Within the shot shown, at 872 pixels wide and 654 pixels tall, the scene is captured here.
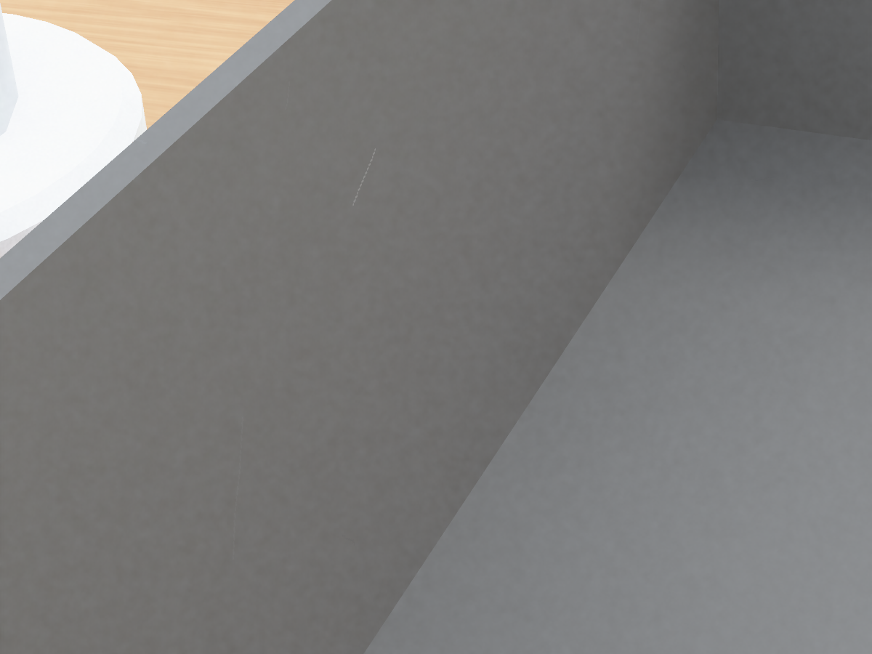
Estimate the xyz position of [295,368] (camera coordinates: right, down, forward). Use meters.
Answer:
(-0.021, 0.006, 0.299)

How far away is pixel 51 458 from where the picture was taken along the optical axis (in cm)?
24.0

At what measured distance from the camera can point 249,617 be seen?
29.9cm

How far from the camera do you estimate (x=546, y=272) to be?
399mm

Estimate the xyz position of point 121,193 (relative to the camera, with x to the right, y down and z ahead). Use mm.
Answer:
(-39, -16, 245)

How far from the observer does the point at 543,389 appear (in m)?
0.407

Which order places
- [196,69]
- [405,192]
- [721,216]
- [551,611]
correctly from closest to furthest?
[405,192] → [551,611] → [721,216] → [196,69]

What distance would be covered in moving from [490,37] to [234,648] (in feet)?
0.390

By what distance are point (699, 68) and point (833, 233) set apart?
2.20 inches

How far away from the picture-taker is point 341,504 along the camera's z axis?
0.324 meters

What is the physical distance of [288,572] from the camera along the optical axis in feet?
1.015

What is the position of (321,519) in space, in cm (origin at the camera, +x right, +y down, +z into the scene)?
(-1.8, 3.1, 31.7)

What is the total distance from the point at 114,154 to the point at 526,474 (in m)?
0.127

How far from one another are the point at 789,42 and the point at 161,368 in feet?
0.861

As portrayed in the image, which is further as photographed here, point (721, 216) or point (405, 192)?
point (721, 216)

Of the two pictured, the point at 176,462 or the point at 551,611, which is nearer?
the point at 176,462

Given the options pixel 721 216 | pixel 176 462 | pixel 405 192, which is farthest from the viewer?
pixel 721 216

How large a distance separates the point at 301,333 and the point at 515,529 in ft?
0.285

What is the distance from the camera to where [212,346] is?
0.273 meters

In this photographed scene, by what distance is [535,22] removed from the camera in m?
0.369

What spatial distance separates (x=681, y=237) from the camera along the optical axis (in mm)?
454

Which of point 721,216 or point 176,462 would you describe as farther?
point 721,216

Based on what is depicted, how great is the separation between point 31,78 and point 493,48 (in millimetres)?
161
